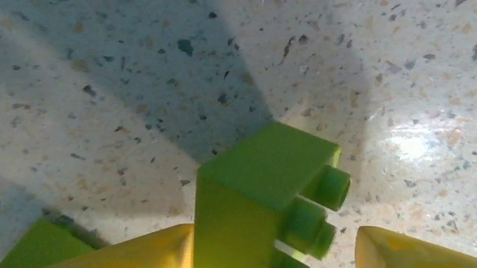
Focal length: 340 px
Judging by the wrist camera, the tool tip reaches alignment with the lime brick near [256, 216] by moving up.
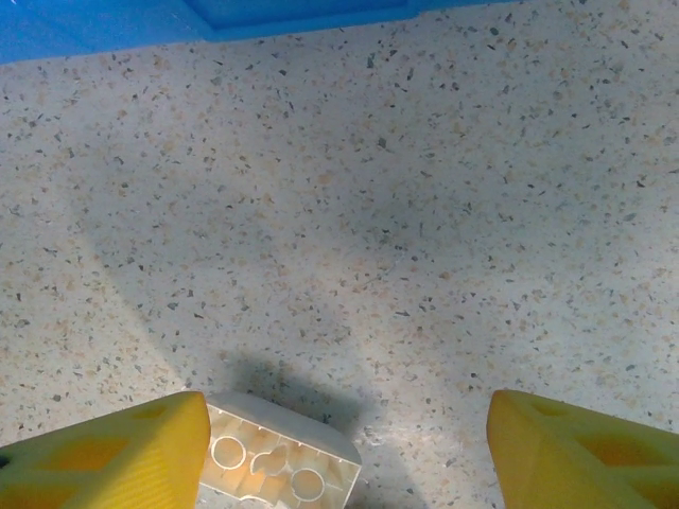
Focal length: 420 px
Judging by the wrist camera, the tool tip reaches alignment with the upturned cream brick near [281, 467] by moving down.
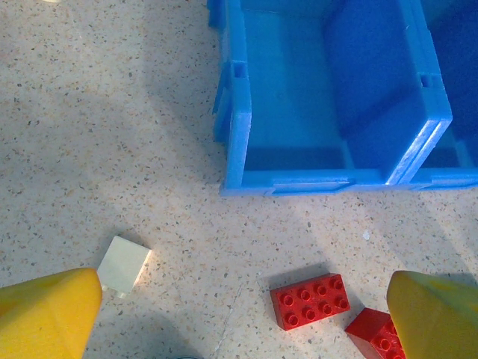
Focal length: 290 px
Judging by the wrist camera, the tool tip reaches alignment with the two-by-four red brick near [310, 301] by moving down.
